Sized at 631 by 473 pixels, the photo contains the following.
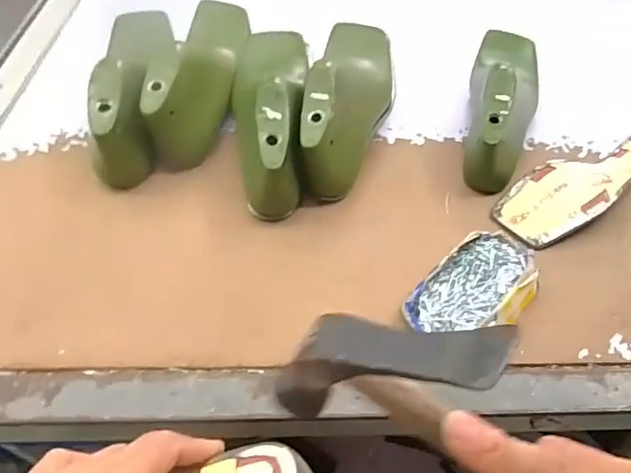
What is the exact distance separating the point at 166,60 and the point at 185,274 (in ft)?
0.706

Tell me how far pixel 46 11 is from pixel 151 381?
1.953 feet

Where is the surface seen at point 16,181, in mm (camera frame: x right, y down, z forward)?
(-290, -50, 606)

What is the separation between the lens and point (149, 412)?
0.425 meters

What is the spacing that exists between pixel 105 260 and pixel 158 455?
0.830ft

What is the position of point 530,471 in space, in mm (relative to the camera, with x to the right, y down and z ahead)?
(79, 87, 181)

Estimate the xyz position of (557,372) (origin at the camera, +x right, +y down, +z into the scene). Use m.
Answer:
(0.200, 0.112, 0.406)

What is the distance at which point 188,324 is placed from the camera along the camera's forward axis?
48.6cm

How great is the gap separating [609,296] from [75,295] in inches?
18.47

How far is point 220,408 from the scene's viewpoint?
425 mm

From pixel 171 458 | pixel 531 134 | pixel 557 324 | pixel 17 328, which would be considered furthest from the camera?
pixel 531 134

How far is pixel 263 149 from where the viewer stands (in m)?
0.495

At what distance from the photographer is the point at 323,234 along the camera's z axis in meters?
0.544

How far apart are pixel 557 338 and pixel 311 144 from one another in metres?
0.276

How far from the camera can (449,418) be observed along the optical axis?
200 mm

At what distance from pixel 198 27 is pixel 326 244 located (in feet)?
1.096

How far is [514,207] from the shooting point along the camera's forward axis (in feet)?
1.682

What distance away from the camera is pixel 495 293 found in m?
0.449

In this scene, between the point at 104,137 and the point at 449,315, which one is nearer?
the point at 449,315

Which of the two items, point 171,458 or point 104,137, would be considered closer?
point 171,458

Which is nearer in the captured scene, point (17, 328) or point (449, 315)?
point (449, 315)

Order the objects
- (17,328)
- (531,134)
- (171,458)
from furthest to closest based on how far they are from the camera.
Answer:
(531,134), (17,328), (171,458)

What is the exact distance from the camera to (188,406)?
0.425 meters
